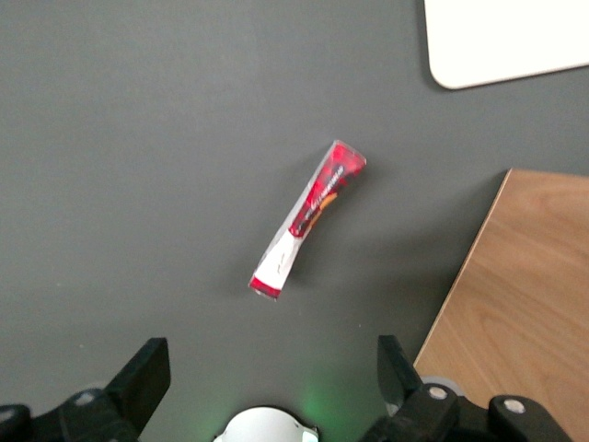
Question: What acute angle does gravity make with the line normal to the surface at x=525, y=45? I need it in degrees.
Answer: Approximately 1 deg

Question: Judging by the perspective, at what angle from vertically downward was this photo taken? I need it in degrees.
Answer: Approximately 14 deg

